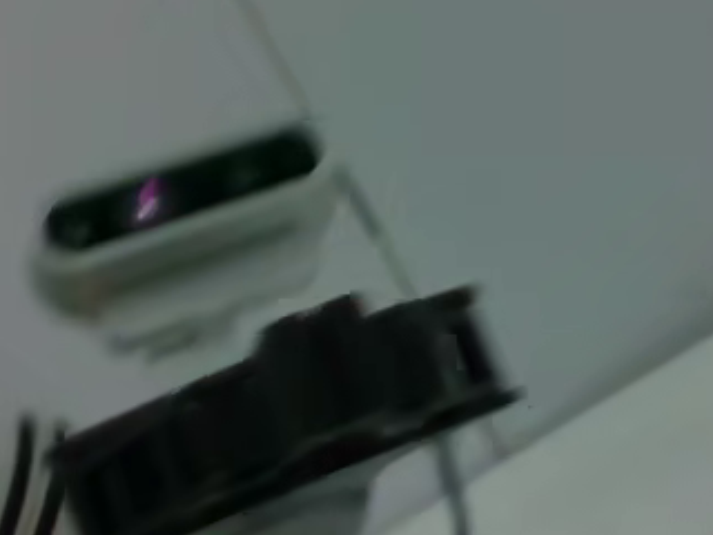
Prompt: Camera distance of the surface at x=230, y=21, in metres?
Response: 0.738 m

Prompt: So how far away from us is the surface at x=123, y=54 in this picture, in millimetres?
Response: 734 mm

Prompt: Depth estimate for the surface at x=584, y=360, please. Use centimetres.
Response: 82.6 cm

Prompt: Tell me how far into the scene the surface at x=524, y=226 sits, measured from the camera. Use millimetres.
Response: 799 mm

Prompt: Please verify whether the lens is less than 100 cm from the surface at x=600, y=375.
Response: yes

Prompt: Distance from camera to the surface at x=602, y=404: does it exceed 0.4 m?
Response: yes

